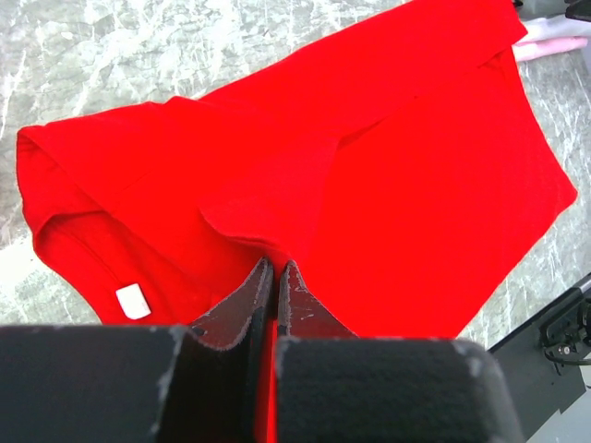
Prompt: How much extra distance from the camera does the spot at 495,293 have compared with the spot at 74,133? Answer in a sentence.
Response: The spot at 495,293 is more remote from the camera than the spot at 74,133 by 20.3 centimeters.

Prompt: In this picture, how far from the camera is the spot at 251,35? Answer in a sentence.
Response: The picture puts the spot at 251,35 at a depth of 35.8 centimeters.

Prompt: I want to know how far the spot at 495,293 is from the spot at 548,425. Answer in a sentence.
Response: The straight-line distance between the spot at 495,293 and the spot at 548,425 is 18.6 centimeters.

